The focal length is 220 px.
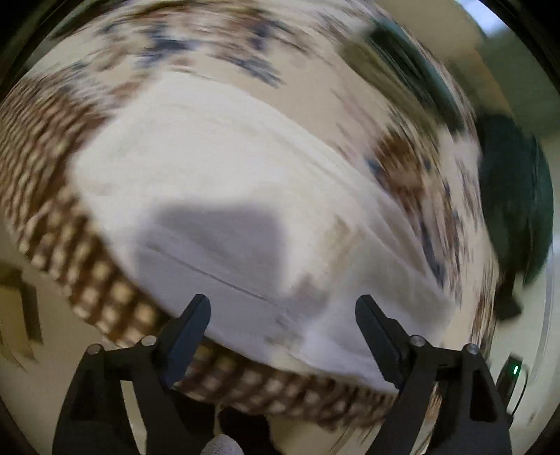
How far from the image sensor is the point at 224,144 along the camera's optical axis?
18.9 centimetres

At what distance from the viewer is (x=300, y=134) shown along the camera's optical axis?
0.727 feet

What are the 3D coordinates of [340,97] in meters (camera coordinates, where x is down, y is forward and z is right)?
(-0.206, 0.265, 0.085)

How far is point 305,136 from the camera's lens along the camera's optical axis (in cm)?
22.4

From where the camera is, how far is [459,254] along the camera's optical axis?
1.188ft

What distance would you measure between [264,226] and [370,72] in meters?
0.38

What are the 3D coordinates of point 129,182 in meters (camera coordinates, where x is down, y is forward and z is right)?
(-0.048, 0.151, -0.137)

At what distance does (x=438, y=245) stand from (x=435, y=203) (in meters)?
0.08

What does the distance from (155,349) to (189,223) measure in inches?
4.82

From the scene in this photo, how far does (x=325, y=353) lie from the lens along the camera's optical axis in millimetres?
205

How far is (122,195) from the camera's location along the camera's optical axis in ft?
0.48

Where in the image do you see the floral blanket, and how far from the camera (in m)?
(315, 88), 0.247 m

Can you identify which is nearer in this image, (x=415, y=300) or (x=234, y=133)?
(x=234, y=133)

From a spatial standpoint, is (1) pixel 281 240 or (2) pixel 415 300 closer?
(1) pixel 281 240

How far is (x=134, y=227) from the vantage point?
15.0 centimetres

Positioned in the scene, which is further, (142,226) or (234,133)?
(234,133)

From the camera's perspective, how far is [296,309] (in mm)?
199

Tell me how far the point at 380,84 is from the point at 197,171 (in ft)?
1.28

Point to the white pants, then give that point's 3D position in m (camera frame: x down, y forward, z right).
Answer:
[245, 196], at (-0.035, 0.190, -0.034)
